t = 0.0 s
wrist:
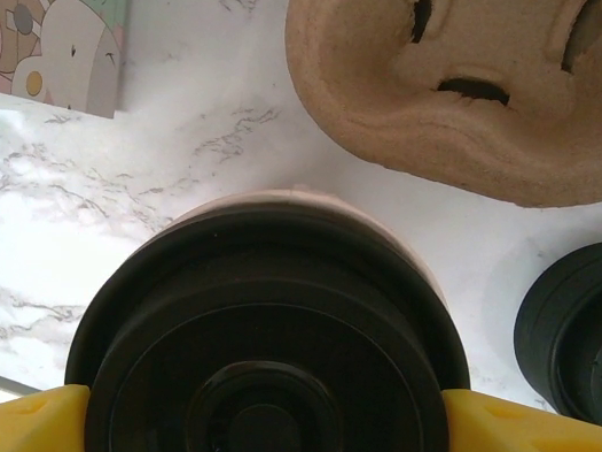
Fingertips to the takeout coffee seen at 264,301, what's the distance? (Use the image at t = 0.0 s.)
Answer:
1.0 inches away.
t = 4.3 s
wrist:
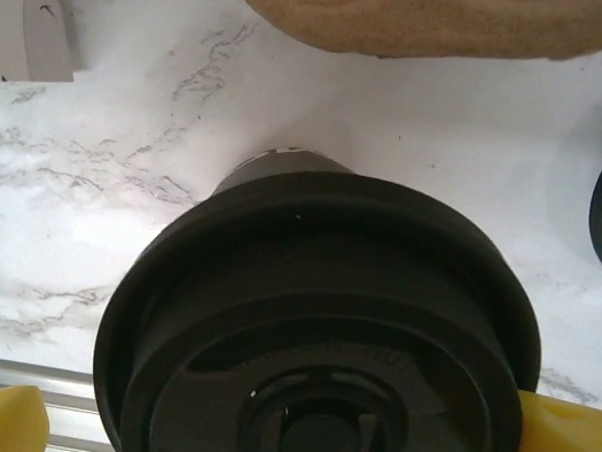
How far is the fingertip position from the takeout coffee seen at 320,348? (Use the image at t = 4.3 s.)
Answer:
1.2 inches from the fingertips.
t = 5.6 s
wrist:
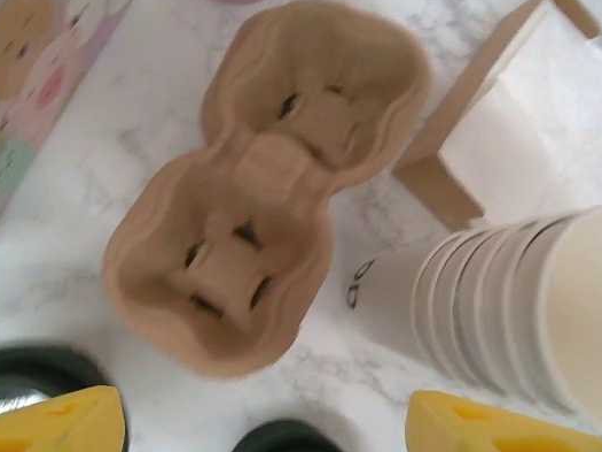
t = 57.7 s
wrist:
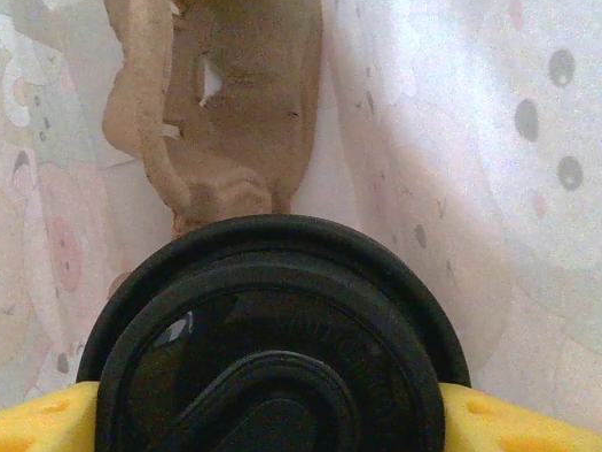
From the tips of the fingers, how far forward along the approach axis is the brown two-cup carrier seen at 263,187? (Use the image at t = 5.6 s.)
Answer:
Estimated 6.0 inches.
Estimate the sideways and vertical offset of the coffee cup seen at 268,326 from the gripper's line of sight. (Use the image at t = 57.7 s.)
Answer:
Adjust 0.0 inches right and 0.7 inches up.
